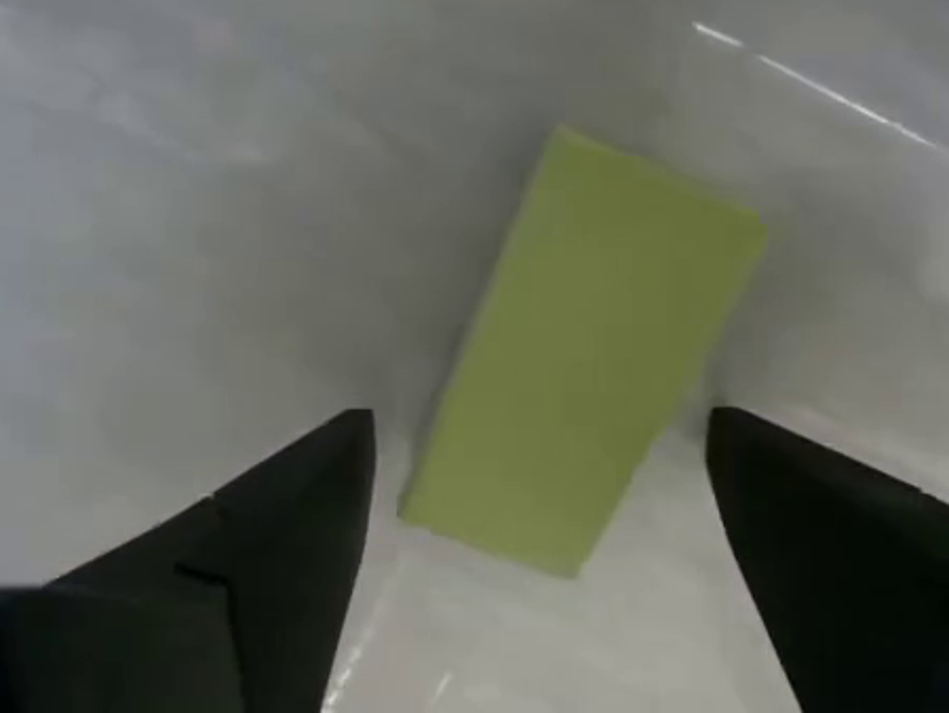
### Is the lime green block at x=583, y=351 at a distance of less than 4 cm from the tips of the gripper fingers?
Yep

